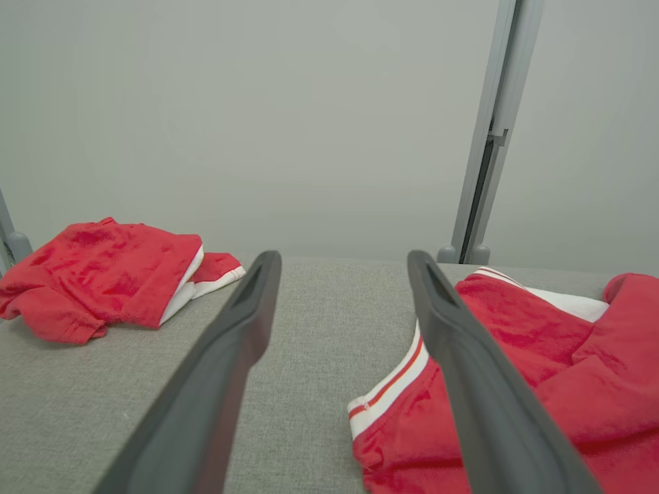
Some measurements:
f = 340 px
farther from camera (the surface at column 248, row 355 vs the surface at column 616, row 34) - the surface at column 616, row 34
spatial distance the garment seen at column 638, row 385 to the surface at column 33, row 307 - 46.2 cm
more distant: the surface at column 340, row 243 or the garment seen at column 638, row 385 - the surface at column 340, row 243
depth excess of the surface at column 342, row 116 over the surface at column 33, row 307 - 36.4 cm
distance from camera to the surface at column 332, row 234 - 74.6 cm
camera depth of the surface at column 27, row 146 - 70.5 cm
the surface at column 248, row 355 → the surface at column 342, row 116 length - 62.9 cm
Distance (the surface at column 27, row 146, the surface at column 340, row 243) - 68.4 cm
